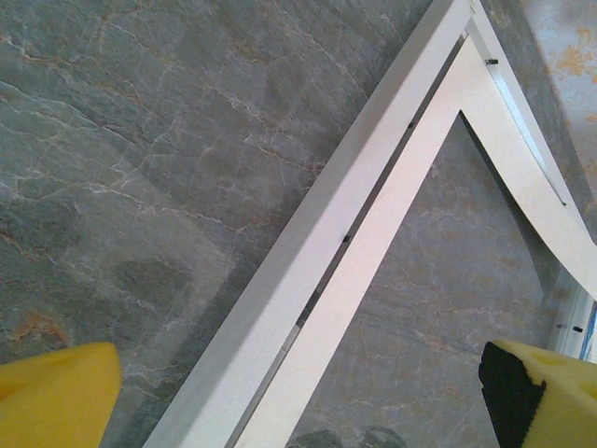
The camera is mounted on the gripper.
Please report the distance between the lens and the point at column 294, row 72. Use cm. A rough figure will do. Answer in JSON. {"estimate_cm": 20}
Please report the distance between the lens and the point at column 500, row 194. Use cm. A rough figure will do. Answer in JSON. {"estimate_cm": 32}
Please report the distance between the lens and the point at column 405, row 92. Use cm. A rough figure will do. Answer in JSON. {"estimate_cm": 21}
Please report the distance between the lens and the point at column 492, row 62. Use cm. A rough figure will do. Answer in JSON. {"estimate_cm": 27}
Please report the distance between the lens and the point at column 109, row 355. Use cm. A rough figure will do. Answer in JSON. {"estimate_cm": 9}
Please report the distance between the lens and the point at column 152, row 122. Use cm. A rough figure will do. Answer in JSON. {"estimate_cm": 15}
